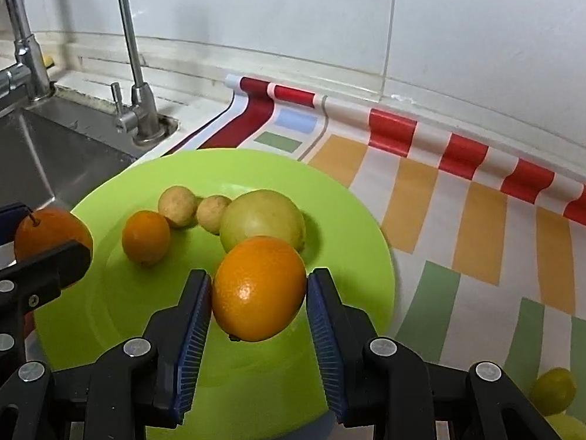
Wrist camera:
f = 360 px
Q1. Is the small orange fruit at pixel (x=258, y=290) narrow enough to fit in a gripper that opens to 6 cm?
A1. yes

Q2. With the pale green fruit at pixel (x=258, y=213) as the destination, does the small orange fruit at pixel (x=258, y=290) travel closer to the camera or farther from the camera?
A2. farther

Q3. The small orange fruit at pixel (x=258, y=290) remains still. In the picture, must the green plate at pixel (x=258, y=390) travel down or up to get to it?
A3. up

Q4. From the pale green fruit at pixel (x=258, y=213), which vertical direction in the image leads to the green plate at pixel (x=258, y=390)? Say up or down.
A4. down

